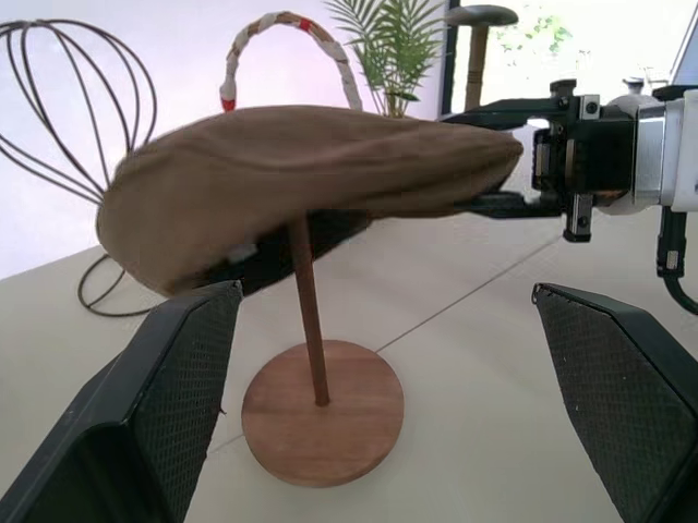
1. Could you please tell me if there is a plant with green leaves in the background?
Yes, there is.
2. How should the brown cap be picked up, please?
Please grip the fabric gently by its edge and lift it slowly so the stand doesn't tip over.
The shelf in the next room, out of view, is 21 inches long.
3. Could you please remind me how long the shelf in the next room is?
The shelf in the next room is 21 inches long.
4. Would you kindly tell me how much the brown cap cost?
Sorry, the photo can't show its price.
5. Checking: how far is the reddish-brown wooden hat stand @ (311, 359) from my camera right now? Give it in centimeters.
33.3 cm
